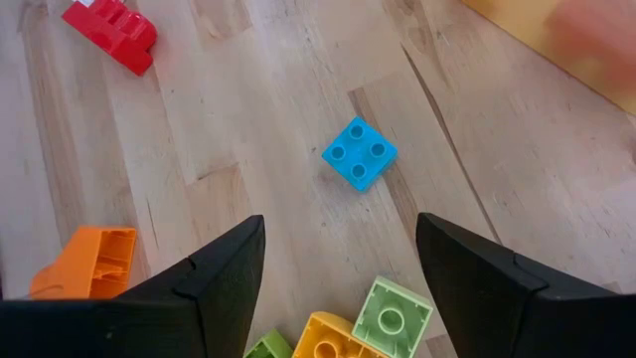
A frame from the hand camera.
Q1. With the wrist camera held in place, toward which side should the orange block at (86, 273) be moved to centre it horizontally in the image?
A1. right

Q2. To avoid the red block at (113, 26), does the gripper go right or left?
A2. right

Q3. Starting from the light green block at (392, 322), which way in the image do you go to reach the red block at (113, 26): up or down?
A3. up

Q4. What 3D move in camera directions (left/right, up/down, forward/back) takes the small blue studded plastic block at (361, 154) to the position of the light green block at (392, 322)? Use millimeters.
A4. right by 14, down by 89, back by 17

